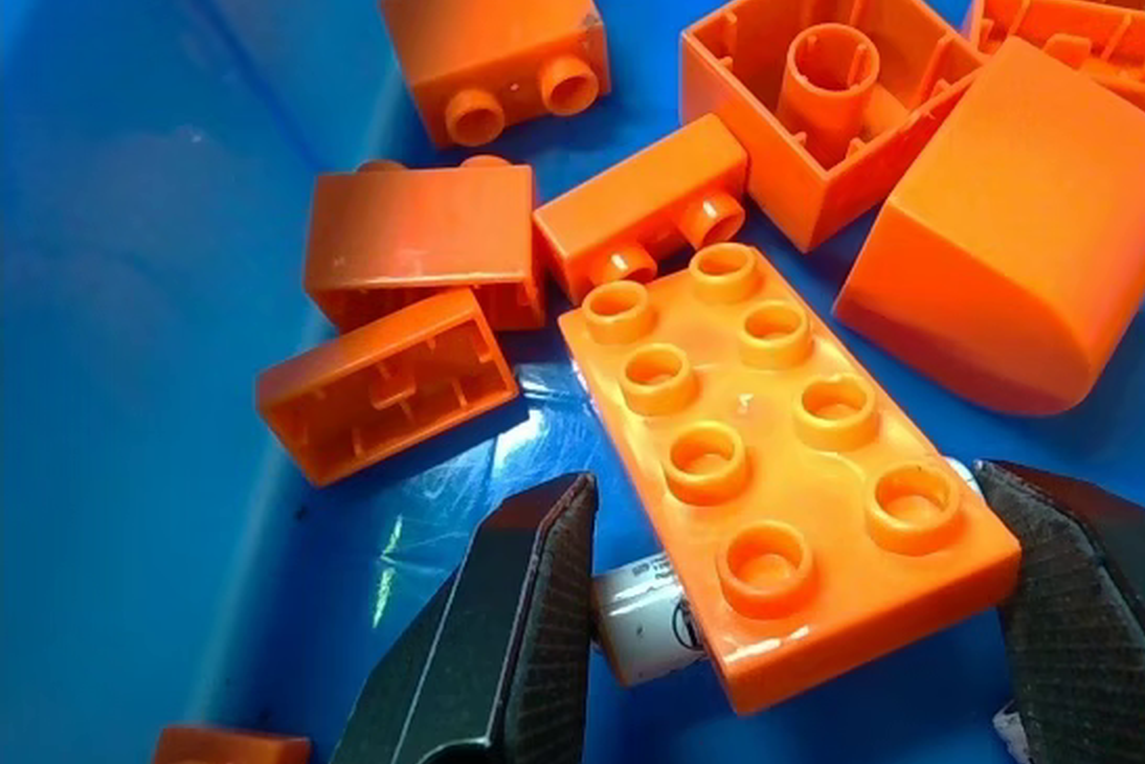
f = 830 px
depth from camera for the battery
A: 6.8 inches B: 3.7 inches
B
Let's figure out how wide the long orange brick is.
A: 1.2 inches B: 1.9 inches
A
